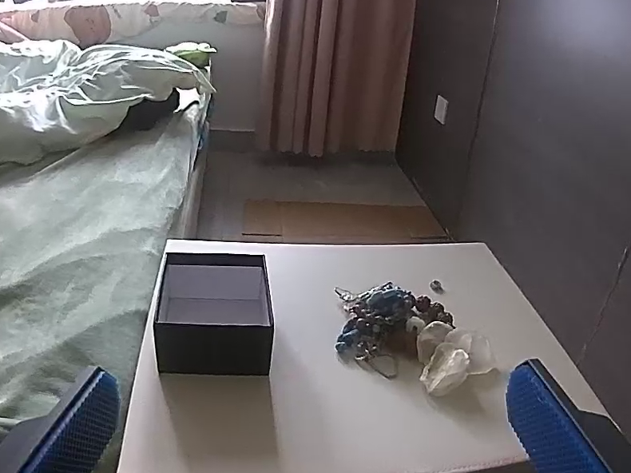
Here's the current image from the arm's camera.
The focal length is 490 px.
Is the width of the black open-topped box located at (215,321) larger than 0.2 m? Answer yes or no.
No.

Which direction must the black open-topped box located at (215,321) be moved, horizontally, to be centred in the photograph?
Right.

